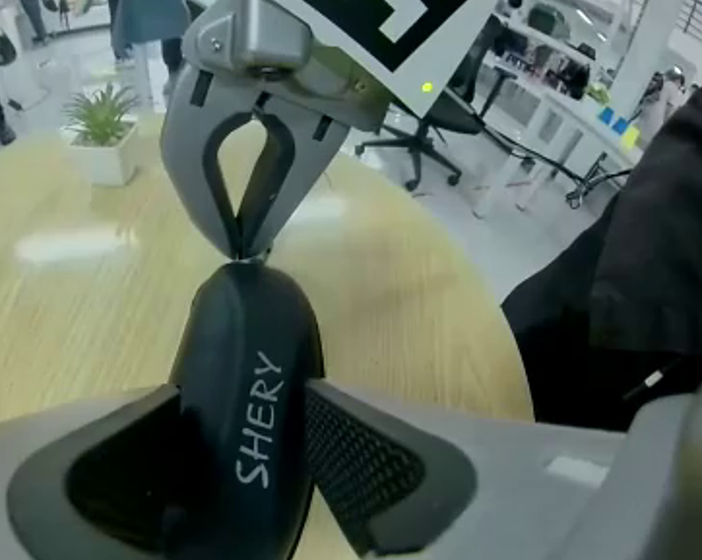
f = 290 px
Where in the image do you see the case, and how far from the camera (in cm)? Not visible? Then just say n/a.

(x=243, y=435), 9.7 cm

Straight-line distance, the spot at pixel (x=123, y=208) to the spot at pixel (x=152, y=35), in cm?

162.2

